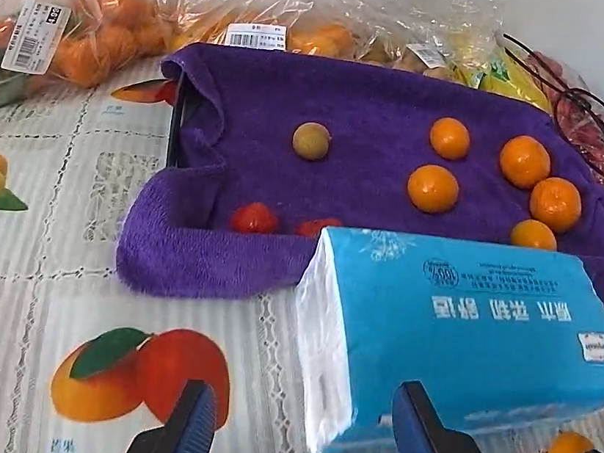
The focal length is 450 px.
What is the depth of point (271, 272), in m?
0.214
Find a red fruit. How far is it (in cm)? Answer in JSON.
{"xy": [252, 219], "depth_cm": 22.9}
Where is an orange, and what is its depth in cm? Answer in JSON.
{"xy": [553, 200], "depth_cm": 29.9}
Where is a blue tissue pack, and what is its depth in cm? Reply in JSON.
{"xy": [504, 332], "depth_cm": 17.4}
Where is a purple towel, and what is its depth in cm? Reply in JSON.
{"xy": [178, 246], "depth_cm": 19.9}
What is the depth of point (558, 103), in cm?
40.4
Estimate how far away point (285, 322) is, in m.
0.226
